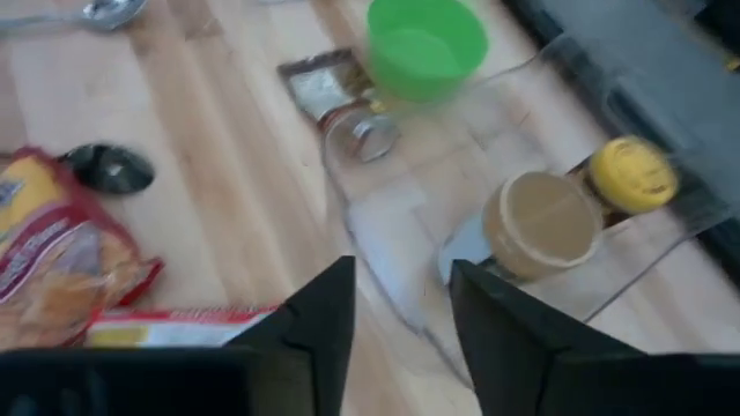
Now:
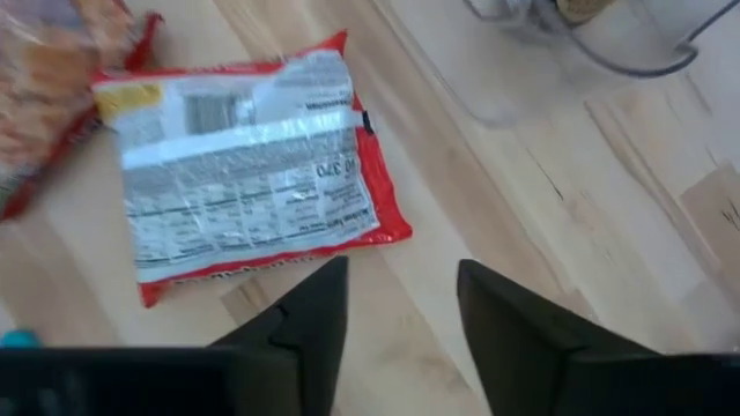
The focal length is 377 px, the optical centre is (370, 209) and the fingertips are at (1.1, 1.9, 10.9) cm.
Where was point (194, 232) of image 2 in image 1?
out of view
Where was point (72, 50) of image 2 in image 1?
[83, 290]
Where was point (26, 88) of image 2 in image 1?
[31, 320]
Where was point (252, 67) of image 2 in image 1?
[226, 317]
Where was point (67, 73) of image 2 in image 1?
[73, 305]
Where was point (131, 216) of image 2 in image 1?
out of view
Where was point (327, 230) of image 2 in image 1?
out of view
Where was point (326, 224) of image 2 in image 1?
out of view
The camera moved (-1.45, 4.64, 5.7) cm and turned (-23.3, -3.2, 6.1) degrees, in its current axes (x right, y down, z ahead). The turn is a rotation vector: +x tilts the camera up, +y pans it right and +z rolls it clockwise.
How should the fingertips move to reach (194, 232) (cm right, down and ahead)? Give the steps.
Same point in image 1: out of view, so can't triangulate
Depth by eye ≈ 16.7 cm
Right of the camera = (x − centre x) × depth / focal length = (194 − 370) × 16.7 / 377 = -7.8 cm
Down from the camera = (y − centre y) × depth / focal length = (232 − 209) × 16.7 / 377 = 1.0 cm
Offset = (right, down, depth) − fingertips = (-7.8, 1.0, 16.7) − (1.1, 1.9, 10.9) = (-8.9, -0.9, 5.8) cm
Between the fingers? no
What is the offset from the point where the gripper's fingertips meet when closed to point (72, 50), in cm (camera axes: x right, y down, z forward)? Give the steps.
Same point in image 1: (83, 290)
Lens distortion: small
With the camera's turn undone = (83, 290) rotated by (23.3, 3.2, -6.1) degrees = (121, 162)
Shift in y = 162 − 50 = 112 px
Pixels from centre = 162 − 209 = -47 px
Depth = (focal length × move down − pixels from centre × move ahead) / shift = (377 × 4.64 − (-47) × 5.7) / 112 = (1749.28 − (-267.9)) / 112 = 2017.18 / 112 = 18.0 cm
Right of the camera ≈ -14.4 cm
Down from the camera ≈ -7.7 cm
Offset = (right, down, depth) − fingertips = (-14.4, -7.7, 18.0) − (1.1, 1.9, 10.9) = (-15.5, -9.6, 7.1) cm
Between the fingers? no
